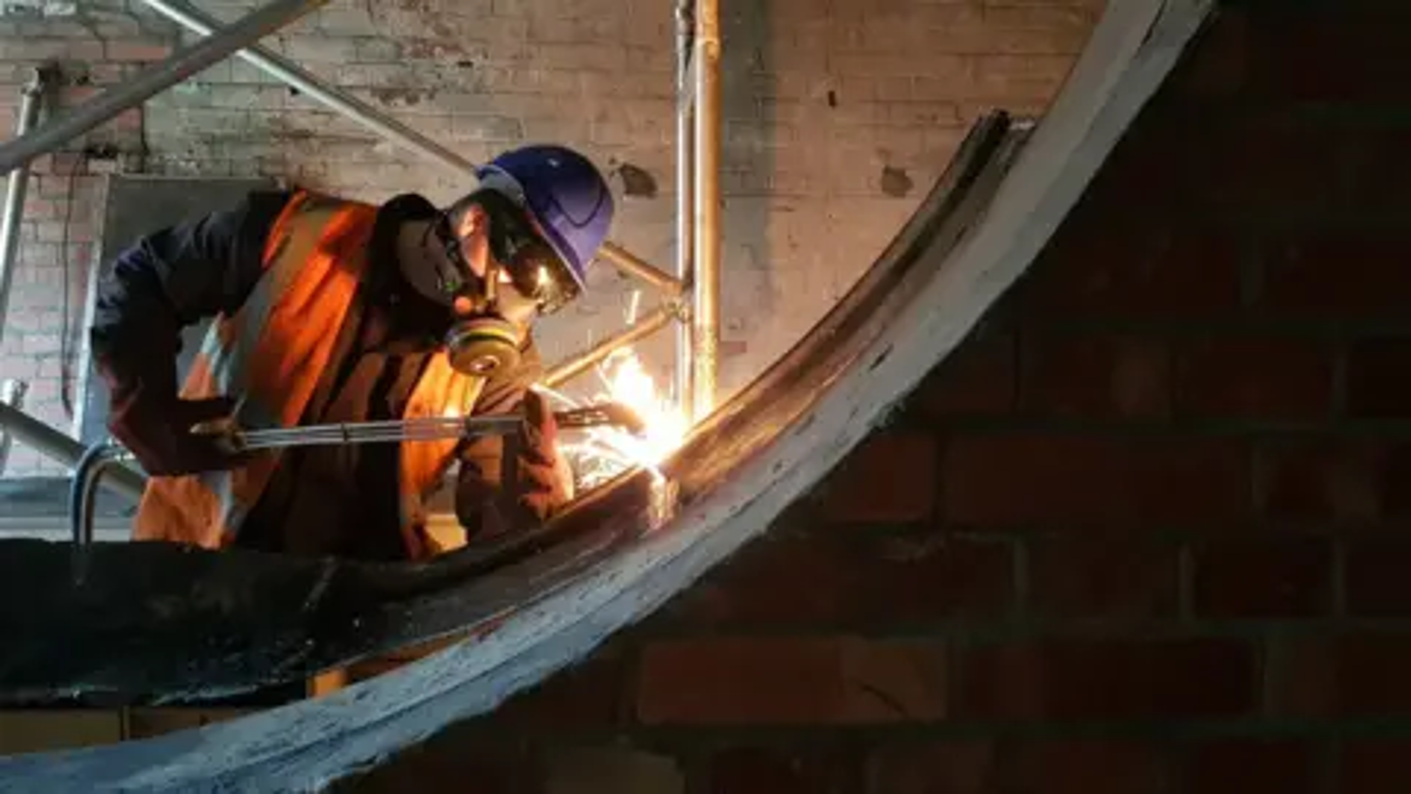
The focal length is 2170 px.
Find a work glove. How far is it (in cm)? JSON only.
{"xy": [169, 427], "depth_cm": 342.0}
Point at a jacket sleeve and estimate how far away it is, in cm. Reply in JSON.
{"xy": [177, 286], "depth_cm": 363.9}
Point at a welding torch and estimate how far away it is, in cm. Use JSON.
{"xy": [404, 427], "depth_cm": 339.9}
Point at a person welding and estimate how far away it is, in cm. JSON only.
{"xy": [348, 357], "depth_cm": 360.0}
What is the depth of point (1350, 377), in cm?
208.2
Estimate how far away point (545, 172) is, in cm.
365.0
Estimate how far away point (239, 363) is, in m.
3.573
